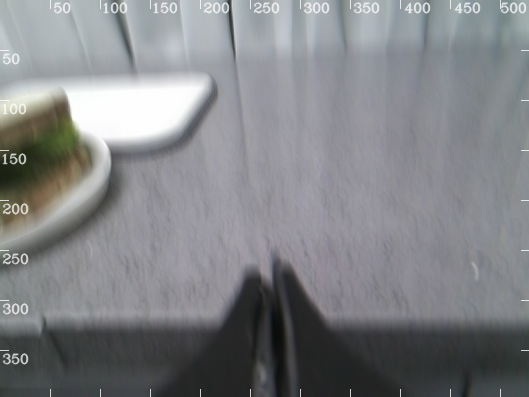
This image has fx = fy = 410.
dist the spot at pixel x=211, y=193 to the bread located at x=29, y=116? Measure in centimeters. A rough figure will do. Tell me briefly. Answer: Straight line: 14 cm.
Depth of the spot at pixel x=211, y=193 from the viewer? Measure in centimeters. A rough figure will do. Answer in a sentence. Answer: The spot at pixel x=211, y=193 sits about 31 cm away.
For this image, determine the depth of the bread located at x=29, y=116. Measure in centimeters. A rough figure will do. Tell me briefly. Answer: Depth: 29 cm.
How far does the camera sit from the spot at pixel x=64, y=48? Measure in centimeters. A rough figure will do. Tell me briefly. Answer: 77 cm.
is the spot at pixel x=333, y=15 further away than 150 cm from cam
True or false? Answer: false
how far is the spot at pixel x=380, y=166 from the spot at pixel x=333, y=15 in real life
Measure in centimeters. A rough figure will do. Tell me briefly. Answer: approx 47 cm
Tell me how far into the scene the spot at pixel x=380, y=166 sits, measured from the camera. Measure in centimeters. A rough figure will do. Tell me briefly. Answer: Maybe 33 cm.
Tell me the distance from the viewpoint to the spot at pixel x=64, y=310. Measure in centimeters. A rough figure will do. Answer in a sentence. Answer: I'd estimate 21 cm.
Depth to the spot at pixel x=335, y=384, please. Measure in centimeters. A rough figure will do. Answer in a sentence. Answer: It's 6 cm away.
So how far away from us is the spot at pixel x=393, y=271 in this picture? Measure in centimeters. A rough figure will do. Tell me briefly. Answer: Maybe 22 cm.
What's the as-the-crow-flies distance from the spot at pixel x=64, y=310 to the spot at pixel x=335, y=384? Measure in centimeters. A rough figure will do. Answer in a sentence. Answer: That's roughly 19 cm.
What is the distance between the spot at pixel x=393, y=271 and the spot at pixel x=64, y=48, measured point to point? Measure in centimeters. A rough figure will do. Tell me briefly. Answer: ~77 cm
